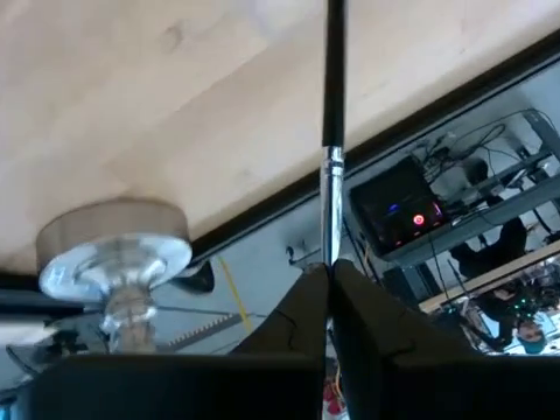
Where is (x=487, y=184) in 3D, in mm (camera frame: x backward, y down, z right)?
(-2607, -176, 1454)

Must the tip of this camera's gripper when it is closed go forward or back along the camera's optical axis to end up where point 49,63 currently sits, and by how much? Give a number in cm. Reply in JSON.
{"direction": "forward", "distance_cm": 8.0}

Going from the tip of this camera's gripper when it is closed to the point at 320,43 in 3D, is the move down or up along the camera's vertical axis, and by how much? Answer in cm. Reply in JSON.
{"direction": "up", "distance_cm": 12.2}

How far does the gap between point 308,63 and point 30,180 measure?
0.654ft

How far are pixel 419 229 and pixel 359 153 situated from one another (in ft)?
6.84

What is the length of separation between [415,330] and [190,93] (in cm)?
20.9

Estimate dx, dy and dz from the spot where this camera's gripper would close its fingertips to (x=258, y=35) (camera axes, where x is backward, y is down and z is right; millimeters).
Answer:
(-106, -118, -25)

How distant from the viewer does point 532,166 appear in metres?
2.51

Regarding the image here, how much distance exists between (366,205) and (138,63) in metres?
2.30

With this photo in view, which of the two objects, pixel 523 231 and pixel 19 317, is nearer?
pixel 19 317

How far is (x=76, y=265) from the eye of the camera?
301 millimetres

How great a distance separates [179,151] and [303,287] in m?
0.22

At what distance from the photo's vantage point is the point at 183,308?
344.3 centimetres

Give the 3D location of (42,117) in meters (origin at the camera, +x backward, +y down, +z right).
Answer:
(-0.214, -0.052, -0.134)

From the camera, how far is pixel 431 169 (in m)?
2.42

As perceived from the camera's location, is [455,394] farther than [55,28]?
No

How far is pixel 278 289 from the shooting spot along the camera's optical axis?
3.94 m

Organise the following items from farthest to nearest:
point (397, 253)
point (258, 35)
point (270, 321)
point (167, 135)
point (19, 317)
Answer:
point (397, 253) > point (19, 317) > point (167, 135) > point (258, 35) > point (270, 321)

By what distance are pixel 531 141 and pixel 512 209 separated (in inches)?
20.71

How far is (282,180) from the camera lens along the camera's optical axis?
36.3 centimetres

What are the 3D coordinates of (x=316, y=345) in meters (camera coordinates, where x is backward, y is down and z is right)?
(-0.061, 0.022, 0.006)

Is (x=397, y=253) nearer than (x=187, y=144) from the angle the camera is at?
No

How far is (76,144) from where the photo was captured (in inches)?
9.41

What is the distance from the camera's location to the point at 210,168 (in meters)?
0.31

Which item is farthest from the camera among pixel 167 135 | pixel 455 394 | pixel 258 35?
pixel 167 135

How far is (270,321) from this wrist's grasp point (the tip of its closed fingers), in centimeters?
4.3

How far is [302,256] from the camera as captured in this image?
320.7 centimetres
